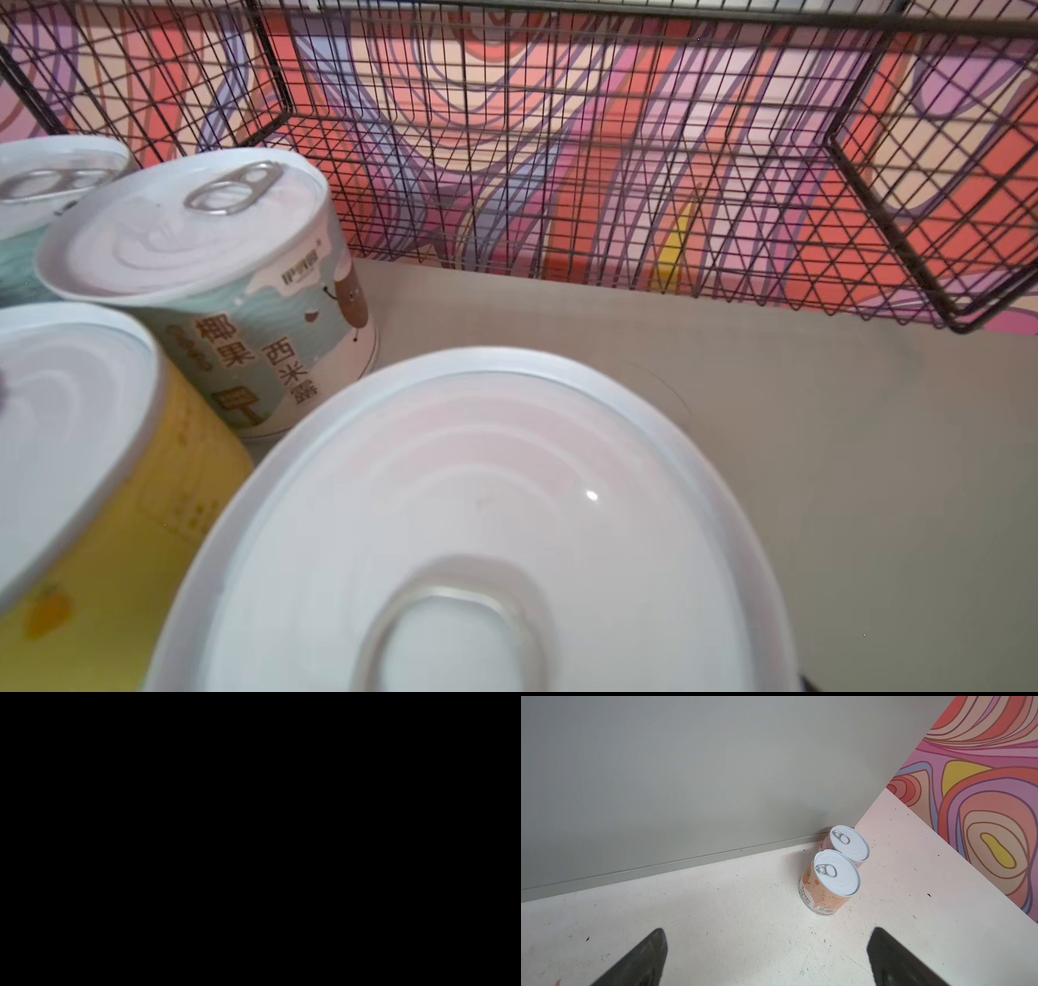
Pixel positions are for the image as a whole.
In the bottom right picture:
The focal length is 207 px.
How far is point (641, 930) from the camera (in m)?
0.24
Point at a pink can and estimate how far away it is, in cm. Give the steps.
Position in the image: (849, 843)
Edges: (828, 834), (870, 853)
Apparent span = √((870 − 828)² + (853 − 834)²) = 46 px
Real span ≈ 7.9 cm
Depth = focal length × real span ÷ apparent span = 207 × 7.9 ÷ 46 = 35.6 cm
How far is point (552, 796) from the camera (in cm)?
16.9
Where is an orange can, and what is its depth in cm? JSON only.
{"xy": [828, 885], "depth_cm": 28.7}
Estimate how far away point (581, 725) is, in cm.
14.5
